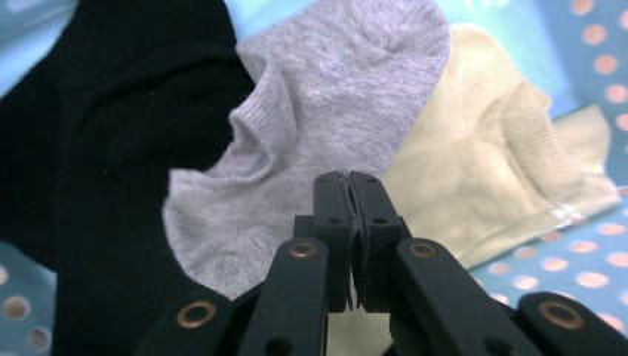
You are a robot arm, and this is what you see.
**Is point (405,278) or the cream sock seen at (489,156) the nearer one?**
Point (405,278).

**Depth estimate for the black sock seen at (89,149), please. I need it in inches. Round it.**
5 inches.

**Point (362,315) and point (73,51): which of them is farther from the lens?**
Point (73,51).

**Could you estimate how far point (599,68) is from the camera (inches)? Round it.**
6 inches.

